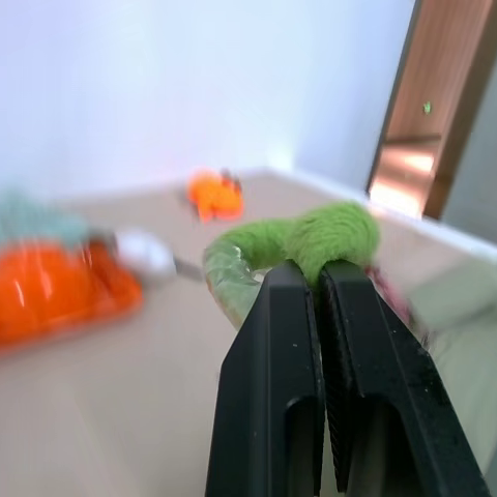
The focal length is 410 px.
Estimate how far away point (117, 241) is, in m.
0.424
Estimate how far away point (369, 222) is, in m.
0.096
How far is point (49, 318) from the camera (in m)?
0.356
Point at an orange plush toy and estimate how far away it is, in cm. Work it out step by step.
Position in the image: (215, 194)
Opposite edges: (189, 199), (241, 194)
Apparent size = √((241 - 189)² + (199 - 194)²) = 52 px
True size ≈ 8.7 cm
Depth = focal length × true size / apparent size = 410 × 8.7 / 52 = 68.6 cm
